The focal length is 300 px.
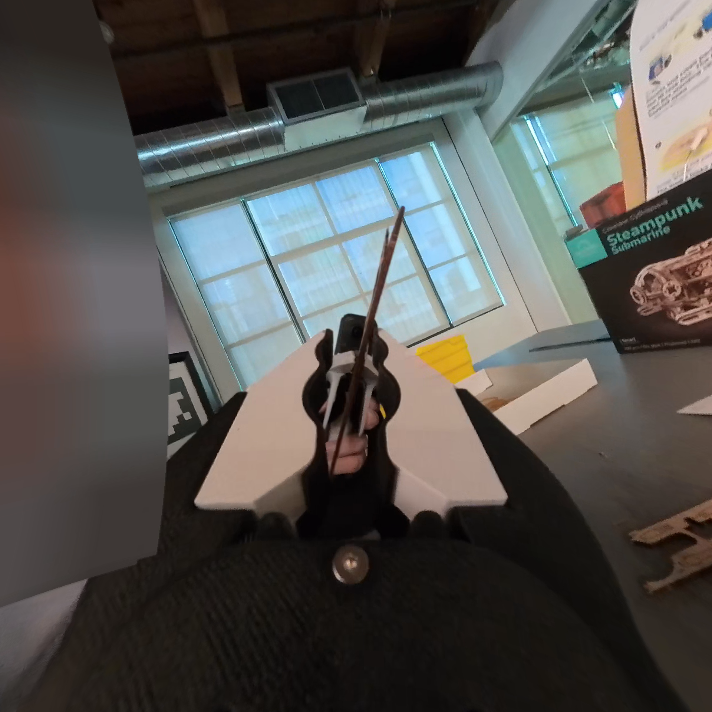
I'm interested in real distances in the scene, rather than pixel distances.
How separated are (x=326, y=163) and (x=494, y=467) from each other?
3698mm

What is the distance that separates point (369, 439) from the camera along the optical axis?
296 millimetres

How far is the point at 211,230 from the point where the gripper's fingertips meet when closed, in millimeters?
3365

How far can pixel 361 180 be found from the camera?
10.876ft

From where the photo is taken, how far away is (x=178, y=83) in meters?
2.374

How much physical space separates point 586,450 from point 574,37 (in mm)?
3513

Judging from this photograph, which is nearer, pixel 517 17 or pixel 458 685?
pixel 458 685

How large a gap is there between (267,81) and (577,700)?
372.0 centimetres

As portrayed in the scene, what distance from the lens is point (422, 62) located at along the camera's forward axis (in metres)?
3.101

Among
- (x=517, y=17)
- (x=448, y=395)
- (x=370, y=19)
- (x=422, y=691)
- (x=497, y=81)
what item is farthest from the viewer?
(x=497, y=81)

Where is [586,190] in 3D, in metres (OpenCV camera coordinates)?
(2.935, -2.112, 3.810)

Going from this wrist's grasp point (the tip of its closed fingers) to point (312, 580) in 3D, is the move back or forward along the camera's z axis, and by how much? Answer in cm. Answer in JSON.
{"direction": "back", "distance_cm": 10.5}

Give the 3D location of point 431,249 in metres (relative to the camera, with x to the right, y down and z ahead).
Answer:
(0.859, -1.214, 3.401)

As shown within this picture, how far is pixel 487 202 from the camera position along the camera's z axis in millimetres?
3369

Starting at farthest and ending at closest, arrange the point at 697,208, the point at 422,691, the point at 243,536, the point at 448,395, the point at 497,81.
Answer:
the point at 497,81 > the point at 697,208 > the point at 448,395 > the point at 243,536 > the point at 422,691

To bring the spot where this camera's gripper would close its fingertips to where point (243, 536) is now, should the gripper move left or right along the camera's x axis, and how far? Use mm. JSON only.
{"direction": "left", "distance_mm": 21}

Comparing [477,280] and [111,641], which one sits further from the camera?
[477,280]

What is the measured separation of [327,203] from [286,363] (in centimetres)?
353.1

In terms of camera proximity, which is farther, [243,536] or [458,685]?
[243,536]

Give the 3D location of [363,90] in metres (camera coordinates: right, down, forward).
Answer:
(0.060, -2.207, 2.482)

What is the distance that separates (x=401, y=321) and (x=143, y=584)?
10.678 feet

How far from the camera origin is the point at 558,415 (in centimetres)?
32.1

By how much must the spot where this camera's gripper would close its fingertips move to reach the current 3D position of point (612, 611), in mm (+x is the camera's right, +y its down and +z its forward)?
(43, 54, -105)

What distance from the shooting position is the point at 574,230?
10.225ft

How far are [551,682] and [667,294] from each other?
0.454m

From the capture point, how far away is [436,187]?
3494 mm

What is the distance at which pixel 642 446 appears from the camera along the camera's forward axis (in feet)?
0.719
